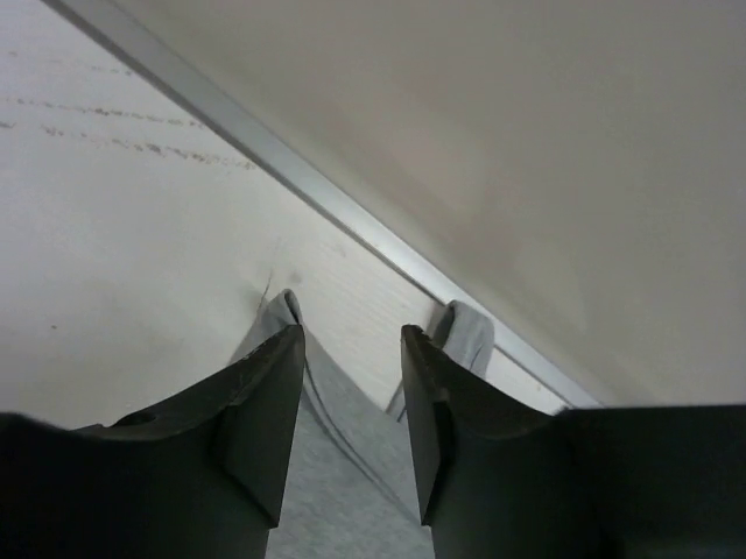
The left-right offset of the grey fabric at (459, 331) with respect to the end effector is 2.8 in to the right.
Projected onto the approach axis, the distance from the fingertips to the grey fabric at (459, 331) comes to 3.7 in.
